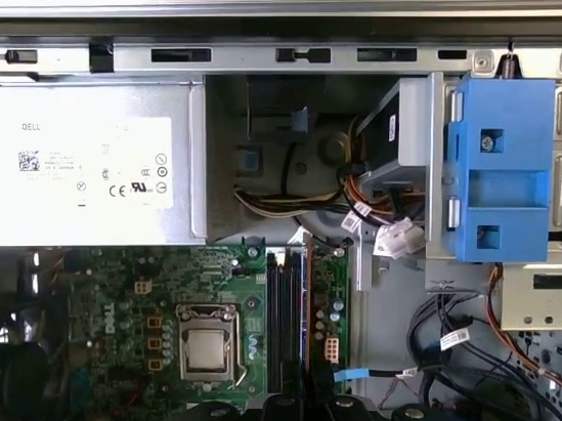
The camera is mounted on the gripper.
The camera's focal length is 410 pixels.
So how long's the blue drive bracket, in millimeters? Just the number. 81
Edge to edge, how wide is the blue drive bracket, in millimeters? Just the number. 44
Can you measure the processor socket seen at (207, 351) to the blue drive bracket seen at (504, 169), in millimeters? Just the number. 257
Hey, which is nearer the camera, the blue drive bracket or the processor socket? blue drive bracket
